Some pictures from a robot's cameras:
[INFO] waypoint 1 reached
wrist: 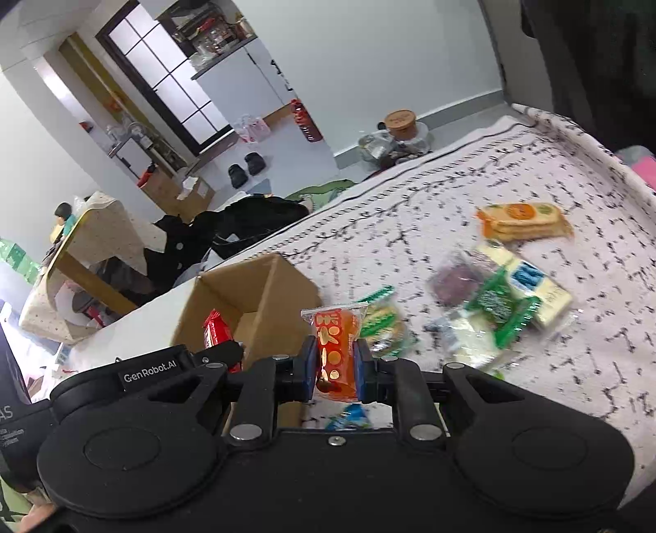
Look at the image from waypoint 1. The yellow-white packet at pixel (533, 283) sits 22.8 centimeters from the camera.
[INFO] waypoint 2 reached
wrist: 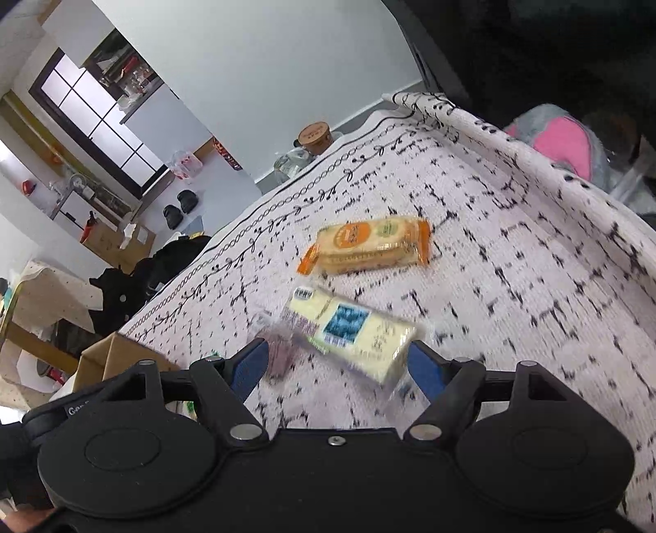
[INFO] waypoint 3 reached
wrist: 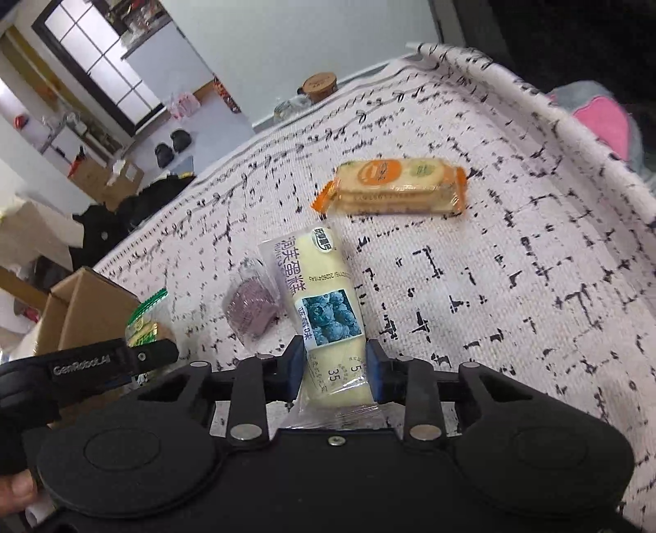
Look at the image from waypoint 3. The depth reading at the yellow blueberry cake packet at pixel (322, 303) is 13.9 centimeters.
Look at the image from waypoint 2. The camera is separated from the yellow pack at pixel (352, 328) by 19.5 centimeters.
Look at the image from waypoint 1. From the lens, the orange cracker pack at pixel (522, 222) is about 25.4 centimeters away.
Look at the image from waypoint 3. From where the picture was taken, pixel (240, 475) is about 4.3 centimeters away.
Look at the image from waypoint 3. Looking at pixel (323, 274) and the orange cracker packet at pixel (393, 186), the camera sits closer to pixel (323, 274).
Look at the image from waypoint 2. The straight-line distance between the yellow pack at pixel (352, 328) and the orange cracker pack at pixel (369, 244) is 6.2 centimeters.
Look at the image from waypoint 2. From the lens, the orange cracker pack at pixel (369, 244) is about 21.8 centimeters away.
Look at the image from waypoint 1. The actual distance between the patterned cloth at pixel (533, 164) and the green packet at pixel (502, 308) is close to 22.4 centimeters.
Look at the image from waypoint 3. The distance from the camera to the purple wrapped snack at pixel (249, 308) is 19.3 centimeters.
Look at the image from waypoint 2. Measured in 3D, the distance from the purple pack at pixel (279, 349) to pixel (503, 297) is 16.2 centimeters.
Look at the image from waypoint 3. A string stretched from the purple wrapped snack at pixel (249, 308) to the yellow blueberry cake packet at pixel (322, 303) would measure 7.4 centimeters.
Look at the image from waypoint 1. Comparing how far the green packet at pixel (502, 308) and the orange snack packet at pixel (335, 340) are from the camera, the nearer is the orange snack packet.
